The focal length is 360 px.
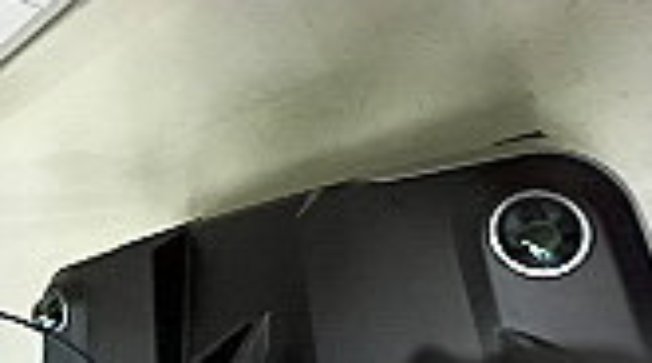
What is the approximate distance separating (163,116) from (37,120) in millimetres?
483

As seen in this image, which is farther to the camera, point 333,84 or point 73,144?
point 73,144

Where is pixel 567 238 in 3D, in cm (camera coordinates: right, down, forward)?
(14.4, 3.4, 21.3)

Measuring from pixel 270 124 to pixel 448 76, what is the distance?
0.311 m

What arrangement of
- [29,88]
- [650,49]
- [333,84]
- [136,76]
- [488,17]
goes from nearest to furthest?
1. [650,49]
2. [488,17]
3. [333,84]
4. [136,76]
5. [29,88]

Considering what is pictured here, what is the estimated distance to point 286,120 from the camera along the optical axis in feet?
2.080

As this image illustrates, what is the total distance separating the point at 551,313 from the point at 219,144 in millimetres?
612

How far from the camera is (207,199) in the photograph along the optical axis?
2.330 feet

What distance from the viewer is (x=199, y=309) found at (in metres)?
0.403

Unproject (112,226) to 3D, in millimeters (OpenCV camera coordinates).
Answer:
(-497, 106, 834)

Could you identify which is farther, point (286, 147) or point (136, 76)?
point (136, 76)

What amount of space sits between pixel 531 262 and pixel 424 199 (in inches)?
3.06

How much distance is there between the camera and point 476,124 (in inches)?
19.77

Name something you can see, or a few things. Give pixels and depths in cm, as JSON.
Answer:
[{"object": "pale speckled floor", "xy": [294, 84], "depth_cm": 62.8}]

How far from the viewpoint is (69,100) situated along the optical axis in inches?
35.69

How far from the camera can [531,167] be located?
22.9 centimetres

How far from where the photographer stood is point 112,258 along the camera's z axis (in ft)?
1.394

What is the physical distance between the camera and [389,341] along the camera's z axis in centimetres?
26.2
